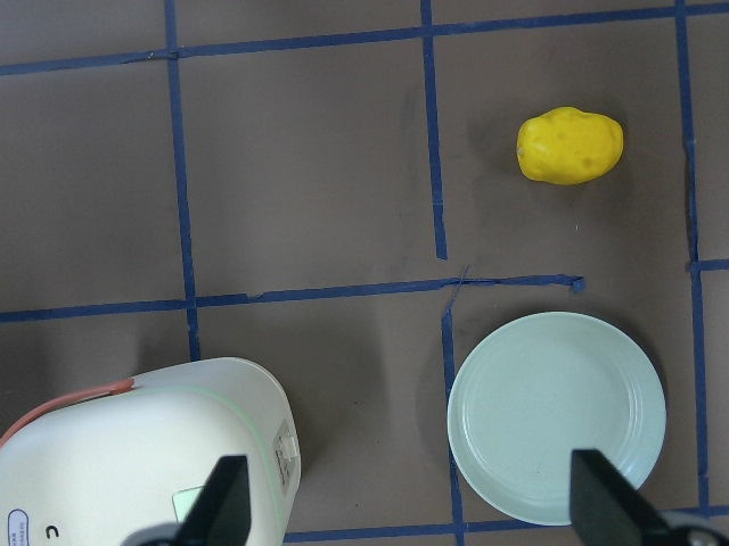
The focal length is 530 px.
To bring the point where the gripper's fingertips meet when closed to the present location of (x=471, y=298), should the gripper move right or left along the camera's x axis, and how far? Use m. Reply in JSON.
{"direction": "right", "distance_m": 0.084}

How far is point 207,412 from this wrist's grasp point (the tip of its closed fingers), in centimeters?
22.3

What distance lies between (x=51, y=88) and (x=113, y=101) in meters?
0.062

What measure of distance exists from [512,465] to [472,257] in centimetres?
20.0

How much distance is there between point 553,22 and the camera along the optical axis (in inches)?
19.31

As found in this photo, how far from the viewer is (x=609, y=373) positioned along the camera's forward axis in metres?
0.492

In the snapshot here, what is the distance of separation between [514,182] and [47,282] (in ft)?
1.517

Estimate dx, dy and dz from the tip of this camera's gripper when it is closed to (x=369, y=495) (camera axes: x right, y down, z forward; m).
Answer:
(-0.013, 0.161, 0.354)

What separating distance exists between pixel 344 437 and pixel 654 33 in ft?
1.581

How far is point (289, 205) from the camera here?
50.4cm

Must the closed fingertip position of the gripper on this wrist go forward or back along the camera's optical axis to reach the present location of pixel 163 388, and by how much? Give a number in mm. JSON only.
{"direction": "forward", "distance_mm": 201}

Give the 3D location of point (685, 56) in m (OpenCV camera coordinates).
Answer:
(0.293, -0.199, 0.488)

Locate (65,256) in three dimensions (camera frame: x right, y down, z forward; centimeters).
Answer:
(-29.8, -1.3, 51.2)

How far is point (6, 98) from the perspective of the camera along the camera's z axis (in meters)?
0.505

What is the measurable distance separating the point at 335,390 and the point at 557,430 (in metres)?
0.214

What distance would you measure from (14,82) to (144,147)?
0.142 meters

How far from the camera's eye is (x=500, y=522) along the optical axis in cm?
51.1

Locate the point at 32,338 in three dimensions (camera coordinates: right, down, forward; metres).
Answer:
(-0.334, 0.068, 0.516)

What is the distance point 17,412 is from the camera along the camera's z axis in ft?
1.707

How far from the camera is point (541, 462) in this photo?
498 mm

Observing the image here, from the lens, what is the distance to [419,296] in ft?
1.655

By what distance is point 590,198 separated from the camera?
49.6cm
